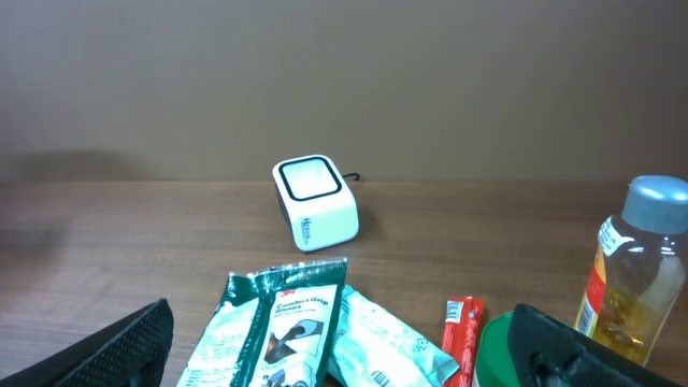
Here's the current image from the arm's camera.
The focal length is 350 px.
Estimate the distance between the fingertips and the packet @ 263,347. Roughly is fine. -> 22 centimeters
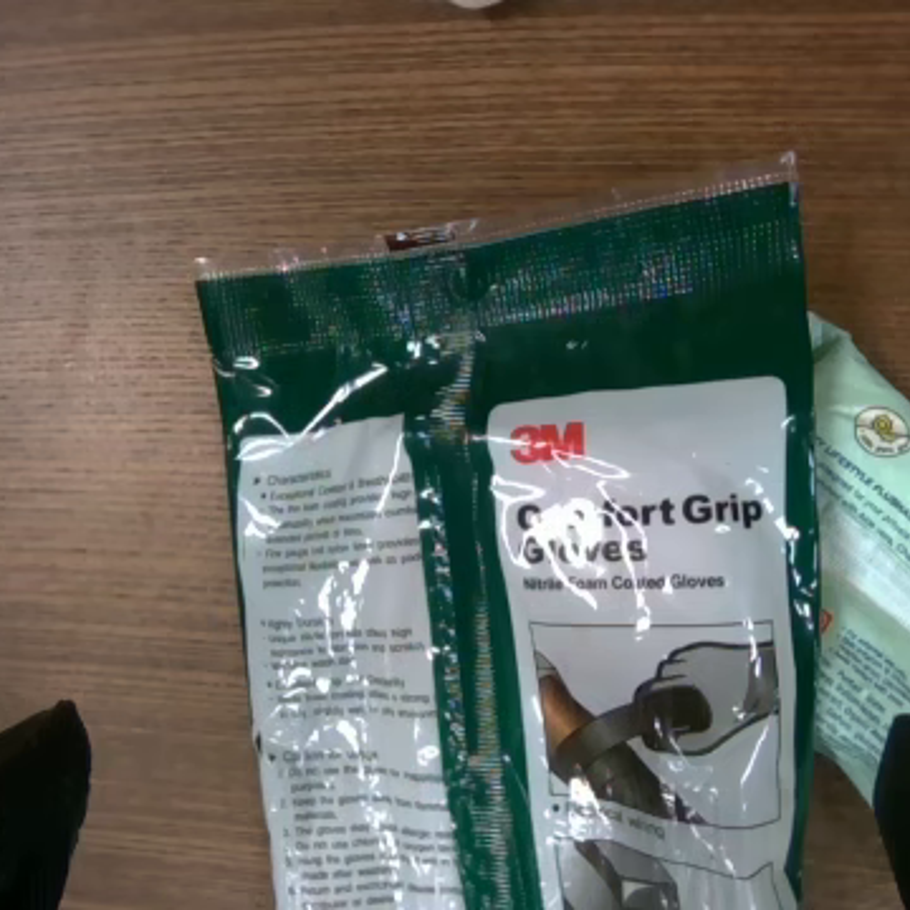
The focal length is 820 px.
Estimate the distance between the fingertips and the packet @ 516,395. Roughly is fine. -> 9 centimeters
